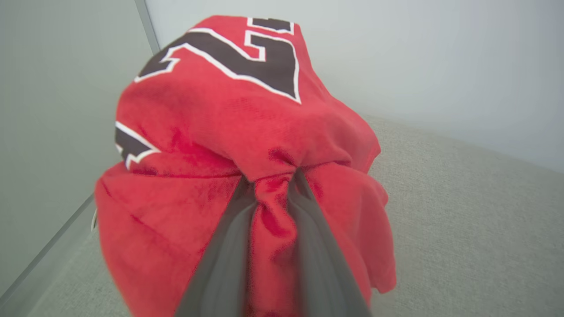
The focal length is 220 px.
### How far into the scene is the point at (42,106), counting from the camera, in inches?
15.7 inches

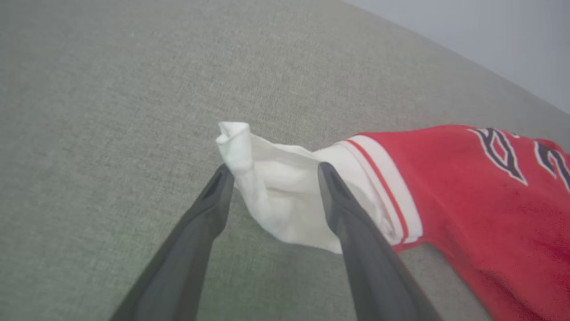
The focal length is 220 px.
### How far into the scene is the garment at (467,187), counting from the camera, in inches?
5.5 inches

